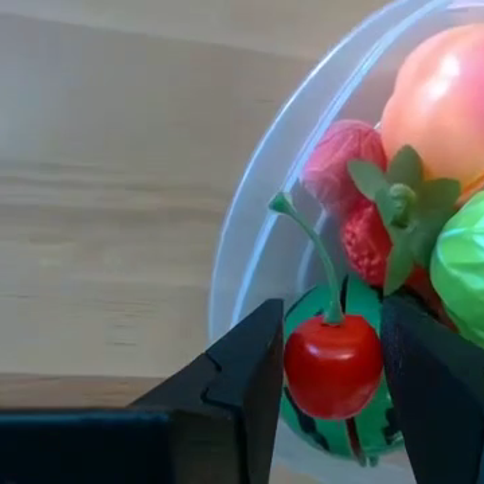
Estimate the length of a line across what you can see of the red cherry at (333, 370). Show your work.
Physical size: about 2.1 cm
Opposite edges: (333, 324), (333, 418)
Size in the image = 418 - 324 = 94 px
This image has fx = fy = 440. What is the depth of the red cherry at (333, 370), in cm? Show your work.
Distance = focal length * physical size / size in the image = 440 * 2.1 / 94 = 9.8 cm
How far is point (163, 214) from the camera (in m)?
0.16
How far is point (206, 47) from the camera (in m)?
0.15
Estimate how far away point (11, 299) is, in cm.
16.6
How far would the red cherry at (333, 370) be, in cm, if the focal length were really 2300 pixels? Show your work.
Distance = focal length * physical size / size in the image = 2300 * 2.1 / 94 = 51.4 cm
